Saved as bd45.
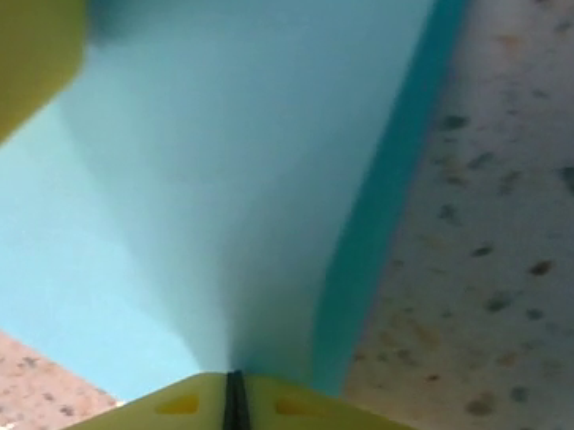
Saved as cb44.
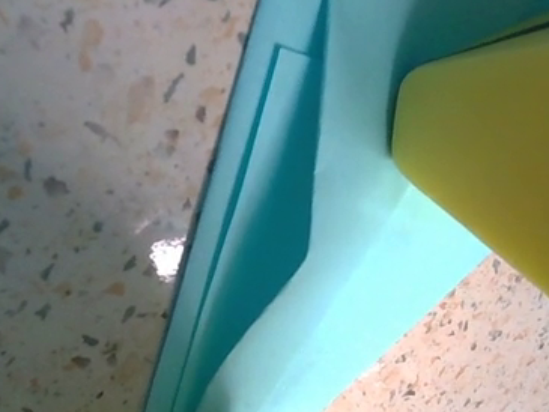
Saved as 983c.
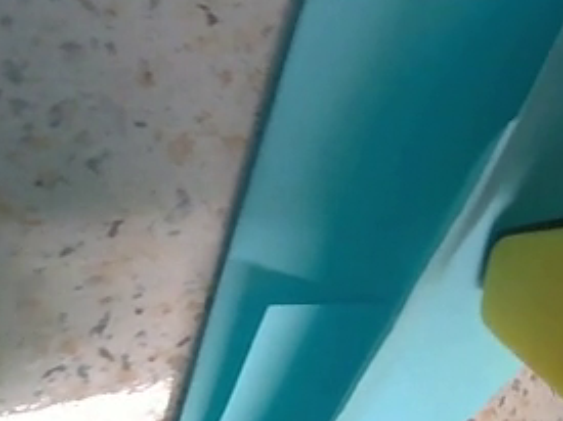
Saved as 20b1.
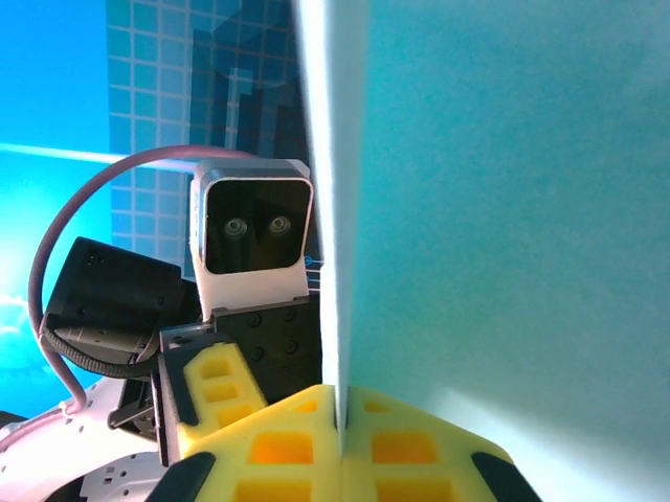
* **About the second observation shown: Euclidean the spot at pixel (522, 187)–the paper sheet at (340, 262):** 1.2 inches
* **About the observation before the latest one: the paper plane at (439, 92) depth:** 5.5 inches
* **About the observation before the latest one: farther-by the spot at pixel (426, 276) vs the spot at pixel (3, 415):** 1.5 inches
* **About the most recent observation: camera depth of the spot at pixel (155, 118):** 23.0 inches
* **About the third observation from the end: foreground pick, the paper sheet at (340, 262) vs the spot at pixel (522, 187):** the spot at pixel (522, 187)
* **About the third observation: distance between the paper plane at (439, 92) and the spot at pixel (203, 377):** 2.5 inches
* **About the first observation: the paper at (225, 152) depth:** 3.4 inches
